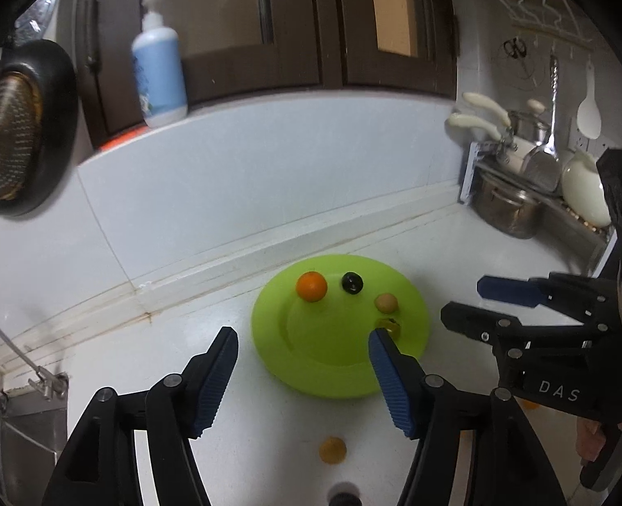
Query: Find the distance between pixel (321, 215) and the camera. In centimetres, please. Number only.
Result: 40.1
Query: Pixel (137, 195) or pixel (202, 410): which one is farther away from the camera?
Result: pixel (137, 195)
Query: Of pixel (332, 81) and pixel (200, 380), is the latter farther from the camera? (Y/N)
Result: N
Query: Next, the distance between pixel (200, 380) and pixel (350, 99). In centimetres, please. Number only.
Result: 36.9
